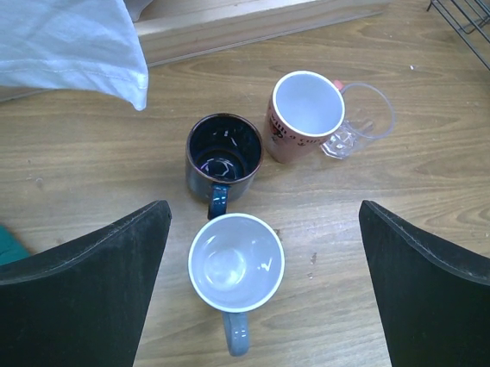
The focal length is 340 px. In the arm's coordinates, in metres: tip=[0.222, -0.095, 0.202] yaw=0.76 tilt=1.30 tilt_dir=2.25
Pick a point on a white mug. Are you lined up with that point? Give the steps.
White mug: at (235, 263)
Going straight down, the gripper lands at: (222, 264)
Offset right in the picture: about 0.013 m
Offset up in the picture: about 0.002 m
Picture right, in the arm's axes = (cos(yaw), sin(yaw)) = (cos(0.76), sin(0.76)) = (0.725, 0.689)
Picture up, in the arm's axes = (-sin(yaw), cos(yaw)) = (-0.689, 0.725)
Move = offset right * picture right + offset up * picture up = 0.013 * (0.725, 0.689) + 0.002 * (-0.689, 0.725) = (0.008, 0.010) m
New position = tip + move = (0.222, -0.095) + (0.008, 0.010) = (0.230, -0.085) m
Distance to move = sqrt(0.008^2 + 0.010^2) = 0.013 m
Lined up (within 0.02 m)? 0.013 < 0.02, so yes
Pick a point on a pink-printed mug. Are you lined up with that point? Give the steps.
Pink-printed mug: at (304, 112)
Going straight down, the gripper lands at: (222, 264)
Offset right in the picture: about 0.071 m
Offset up in the picture: about 0.152 m
Picture right, in the arm's axes = (cos(yaw), sin(yaw)) = (cos(0.76), sin(0.76)) = (0.725, 0.689)
Picture up, in the arm's axes = (-sin(yaw), cos(yaw)) = (-0.689, 0.725)
Move = offset right * picture right + offset up * picture up = 0.071 * (0.725, 0.689) + 0.152 * (-0.689, 0.725) = (-0.053, 0.159) m
New position = tip + move = (0.222, -0.095) + (-0.053, 0.159) = (0.169, 0.064) m
Distance to move = sqrt((-0.053)^2 + 0.159^2) = 0.168 m
Lined up (within 0.02 m)? 0.168 >= 0.02, so no
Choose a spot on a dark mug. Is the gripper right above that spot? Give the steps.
Dark mug: at (224, 151)
Going straight down, the gripper lands at: (222, 264)
Offset right in the picture: about -0.006 m
Offset up in the picture: about 0.108 m
Picture right, in the arm's axes = (cos(yaw), sin(yaw)) = (cos(0.76), sin(0.76)) = (0.725, 0.689)
Picture up, in the arm's axes = (-sin(yaw), cos(yaw)) = (-0.689, 0.725)
Move = offset right * picture right + offset up * picture up = -0.006 * (0.725, 0.689) + 0.108 * (-0.689, 0.725) = (-0.079, 0.074) m
New position = tip + move = (0.222, -0.095) + (-0.079, 0.074) = (0.143, -0.021) m
Distance to move = sqrt((-0.079)^2 + 0.074^2) = 0.108 m
Lined up (within 0.02 m)? 0.108 >= 0.02, so no
